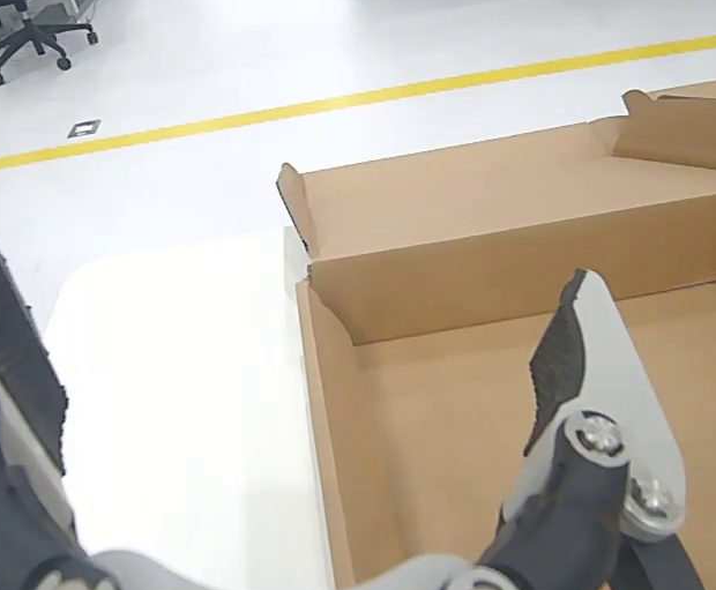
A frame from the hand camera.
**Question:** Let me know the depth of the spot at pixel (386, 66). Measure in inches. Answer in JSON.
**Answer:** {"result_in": 86.3}

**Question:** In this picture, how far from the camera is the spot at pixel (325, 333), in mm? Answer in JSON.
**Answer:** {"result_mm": 324}

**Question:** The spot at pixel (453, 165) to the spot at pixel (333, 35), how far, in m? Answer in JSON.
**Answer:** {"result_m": 2.153}

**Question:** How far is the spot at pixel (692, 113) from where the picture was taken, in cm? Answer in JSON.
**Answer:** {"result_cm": 45.4}

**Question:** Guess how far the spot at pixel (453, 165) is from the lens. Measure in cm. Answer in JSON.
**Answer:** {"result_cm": 57.1}

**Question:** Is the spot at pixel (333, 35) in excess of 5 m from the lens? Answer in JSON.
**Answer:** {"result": false}

